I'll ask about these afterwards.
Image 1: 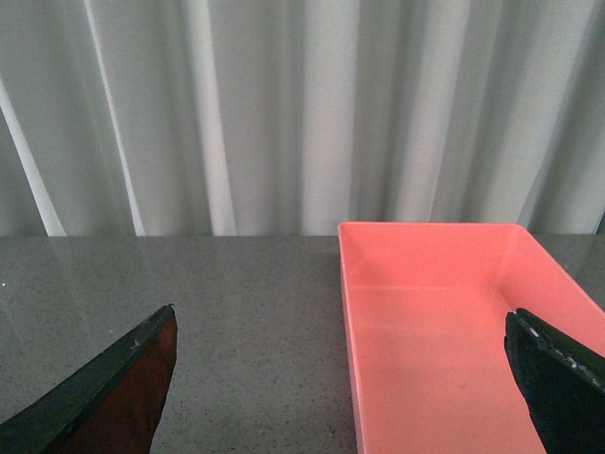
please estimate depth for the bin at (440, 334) 498 mm
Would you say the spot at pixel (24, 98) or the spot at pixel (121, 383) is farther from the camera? the spot at pixel (24, 98)
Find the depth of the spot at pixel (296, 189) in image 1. 711 mm
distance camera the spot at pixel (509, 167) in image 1 663 mm
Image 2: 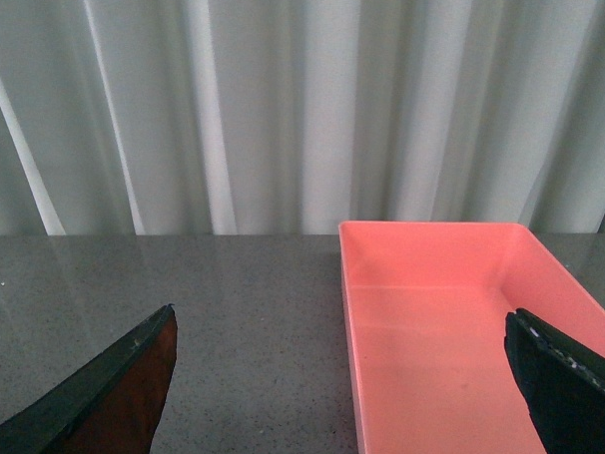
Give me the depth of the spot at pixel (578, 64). 577 mm
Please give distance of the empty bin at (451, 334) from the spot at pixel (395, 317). 70 mm
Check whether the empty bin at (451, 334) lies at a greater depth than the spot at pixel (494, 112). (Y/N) N
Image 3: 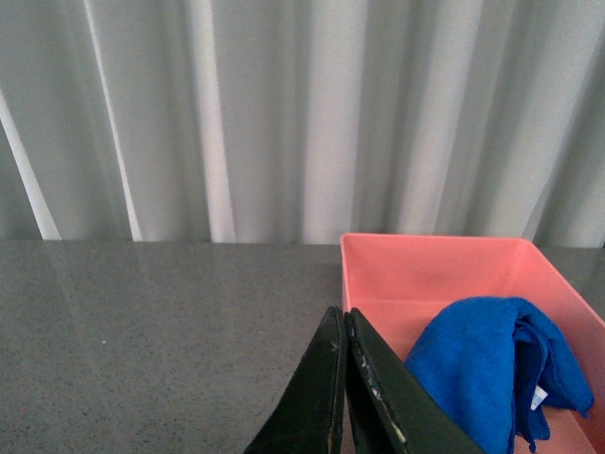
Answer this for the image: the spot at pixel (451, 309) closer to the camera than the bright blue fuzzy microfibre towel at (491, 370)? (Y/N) N
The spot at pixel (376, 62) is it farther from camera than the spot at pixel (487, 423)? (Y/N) Y
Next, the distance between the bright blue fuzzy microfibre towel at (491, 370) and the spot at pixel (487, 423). 43 mm
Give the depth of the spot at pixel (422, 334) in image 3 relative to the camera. 429 mm
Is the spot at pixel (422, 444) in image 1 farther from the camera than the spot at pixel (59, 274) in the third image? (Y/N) N
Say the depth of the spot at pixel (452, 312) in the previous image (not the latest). 534 mm
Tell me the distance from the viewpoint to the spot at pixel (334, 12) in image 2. 541 mm
